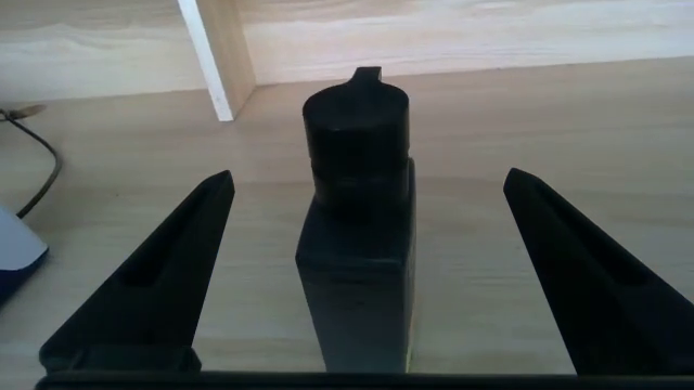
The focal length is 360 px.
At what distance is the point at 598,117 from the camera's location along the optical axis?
33.6cm

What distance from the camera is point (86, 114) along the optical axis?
0.48 meters

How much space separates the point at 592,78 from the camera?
392 mm

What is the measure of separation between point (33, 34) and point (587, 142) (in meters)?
0.68

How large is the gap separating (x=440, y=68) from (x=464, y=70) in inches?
1.16

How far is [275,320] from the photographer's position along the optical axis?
0.21m

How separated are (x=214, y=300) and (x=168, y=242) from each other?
0.15 meters

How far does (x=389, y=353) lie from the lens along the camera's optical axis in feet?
0.41

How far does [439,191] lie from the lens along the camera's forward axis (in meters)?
0.28

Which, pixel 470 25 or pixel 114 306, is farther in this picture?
pixel 470 25

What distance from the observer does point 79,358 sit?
60mm

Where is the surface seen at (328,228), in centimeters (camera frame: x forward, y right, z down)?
(10.4, -0.5, 0.9)

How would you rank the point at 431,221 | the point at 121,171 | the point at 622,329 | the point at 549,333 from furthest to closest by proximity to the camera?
the point at 121,171 → the point at 431,221 → the point at 549,333 → the point at 622,329

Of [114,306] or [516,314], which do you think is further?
[516,314]

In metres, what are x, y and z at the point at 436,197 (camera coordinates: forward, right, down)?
(0.275, 0.070, 0.000)

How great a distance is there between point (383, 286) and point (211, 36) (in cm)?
36.1

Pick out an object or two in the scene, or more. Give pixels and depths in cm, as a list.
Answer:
- dark bottle [356,226]: 10.3 cm

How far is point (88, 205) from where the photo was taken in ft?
1.04
